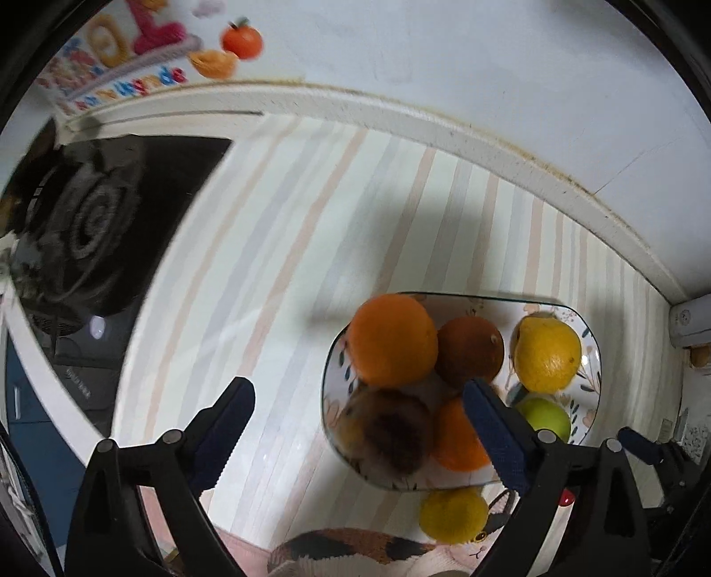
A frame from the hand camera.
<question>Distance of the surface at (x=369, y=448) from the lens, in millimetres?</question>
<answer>Roughly 144 mm from the viewpoint.</answer>
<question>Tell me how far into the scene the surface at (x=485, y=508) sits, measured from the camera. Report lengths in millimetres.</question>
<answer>Looks like 154 mm.</answer>
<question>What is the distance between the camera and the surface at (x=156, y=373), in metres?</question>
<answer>Depth: 0.213 m.</answer>
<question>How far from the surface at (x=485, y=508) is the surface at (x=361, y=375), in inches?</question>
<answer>About 6.2 in, straight-line.</answer>
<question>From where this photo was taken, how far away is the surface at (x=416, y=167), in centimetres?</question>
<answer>26.5 cm or so.</answer>
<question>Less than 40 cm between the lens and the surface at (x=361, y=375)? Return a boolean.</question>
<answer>True</answer>
